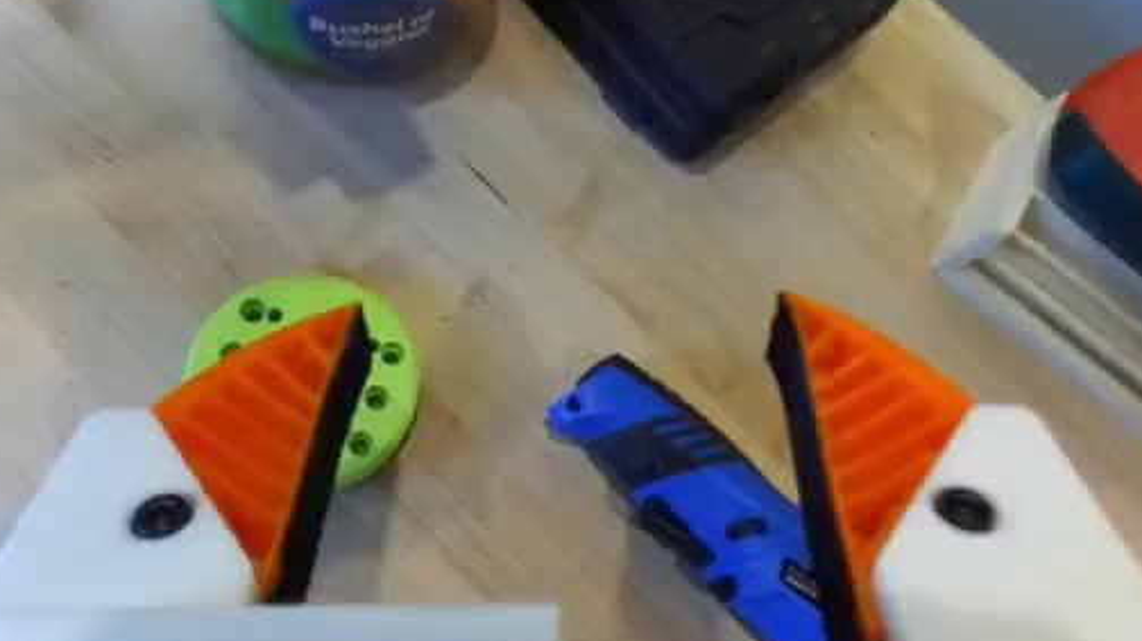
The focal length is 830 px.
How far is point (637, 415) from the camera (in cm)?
33.6
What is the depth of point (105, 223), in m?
0.34
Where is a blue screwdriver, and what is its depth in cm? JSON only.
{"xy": [703, 513], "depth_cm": 32.8}
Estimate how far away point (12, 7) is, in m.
0.37
